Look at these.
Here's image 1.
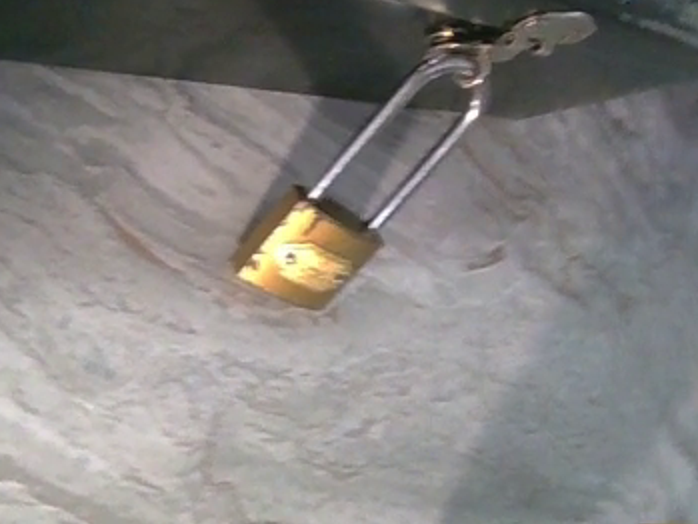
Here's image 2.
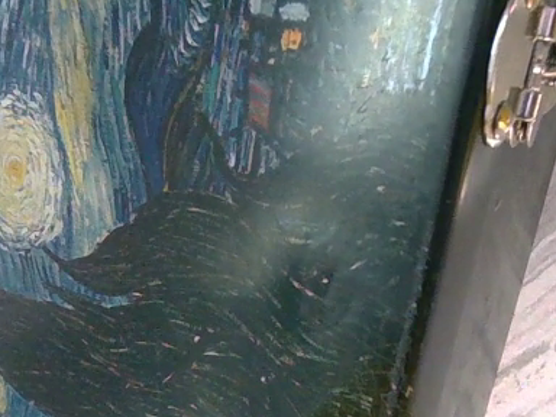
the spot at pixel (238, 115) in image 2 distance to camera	0.086 metres
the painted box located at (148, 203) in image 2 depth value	0.100 metres
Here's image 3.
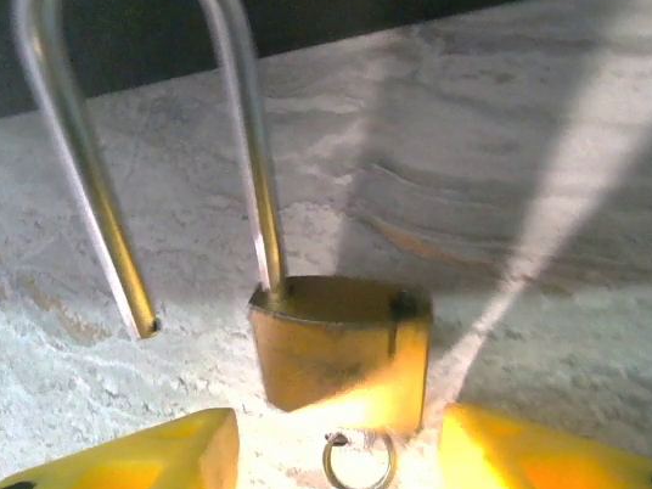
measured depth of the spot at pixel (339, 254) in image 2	0.078 metres
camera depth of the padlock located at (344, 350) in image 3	0.075 metres
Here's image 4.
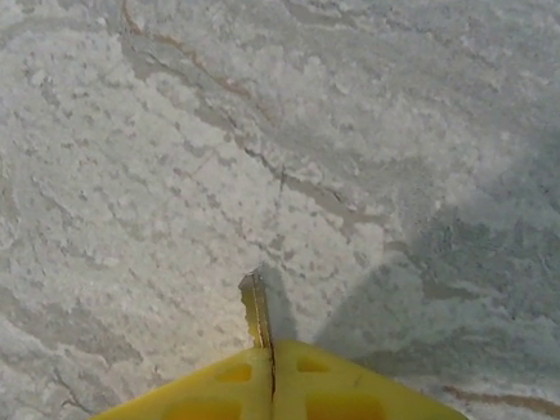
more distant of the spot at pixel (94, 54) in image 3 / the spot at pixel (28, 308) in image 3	the spot at pixel (28, 308) in image 3
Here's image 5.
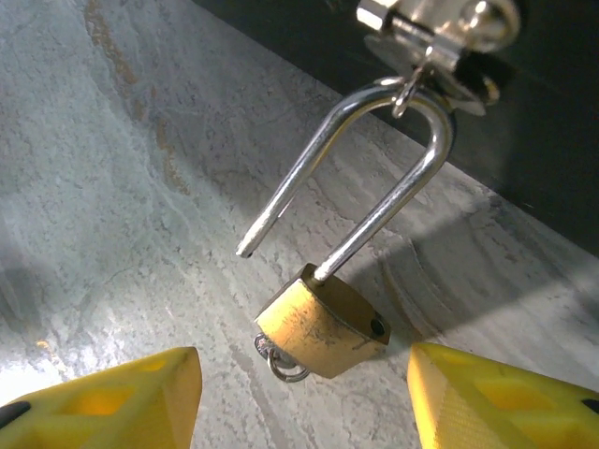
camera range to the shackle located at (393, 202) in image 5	0.075 metres
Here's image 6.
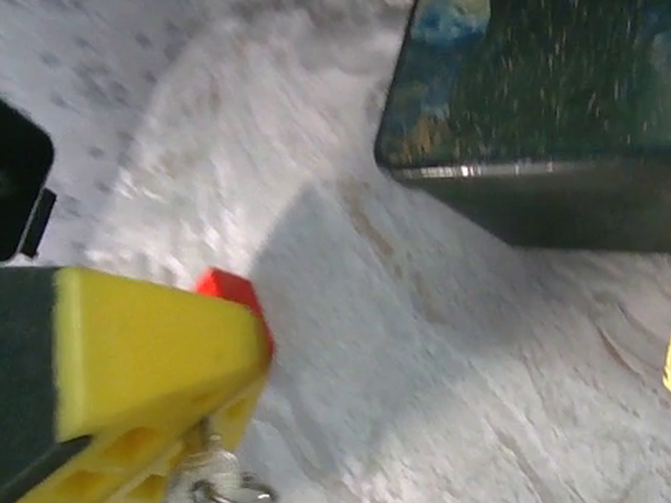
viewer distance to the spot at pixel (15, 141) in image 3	0.132 metres
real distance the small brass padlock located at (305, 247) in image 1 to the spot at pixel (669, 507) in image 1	0.268 metres
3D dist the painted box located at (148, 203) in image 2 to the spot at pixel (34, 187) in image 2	0.035 metres
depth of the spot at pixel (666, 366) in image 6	0.203 metres
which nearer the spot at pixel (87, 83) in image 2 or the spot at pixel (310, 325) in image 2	the spot at pixel (310, 325) in image 2
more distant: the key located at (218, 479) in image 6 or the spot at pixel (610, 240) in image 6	the spot at pixel (610, 240) in image 6
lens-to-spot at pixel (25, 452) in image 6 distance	0.115 metres
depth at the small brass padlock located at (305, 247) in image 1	0.188 metres
